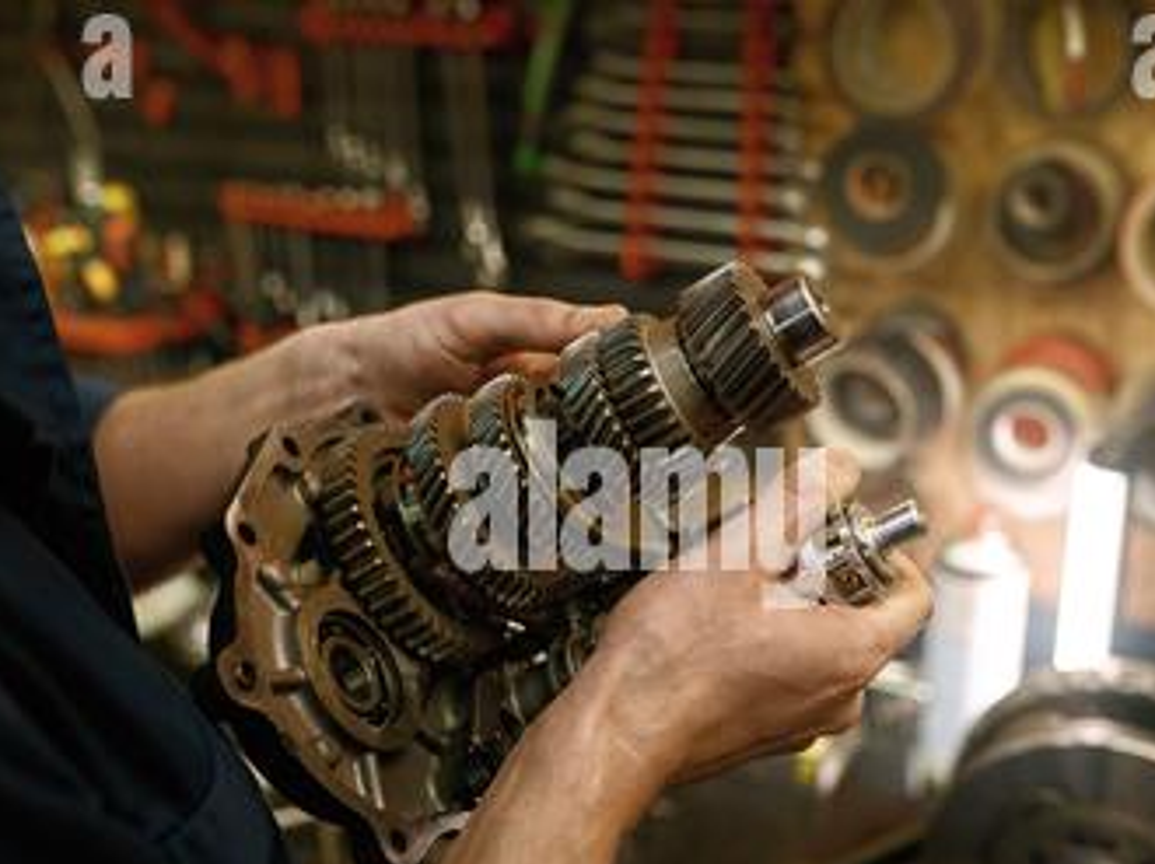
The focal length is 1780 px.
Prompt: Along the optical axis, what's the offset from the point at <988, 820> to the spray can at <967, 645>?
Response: 233 mm.

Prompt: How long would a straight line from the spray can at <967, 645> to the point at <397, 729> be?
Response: 672 mm.

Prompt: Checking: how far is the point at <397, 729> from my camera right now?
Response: 758 mm.

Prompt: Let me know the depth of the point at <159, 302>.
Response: 1669 mm.

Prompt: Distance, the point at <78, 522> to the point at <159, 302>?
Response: 1021 mm.

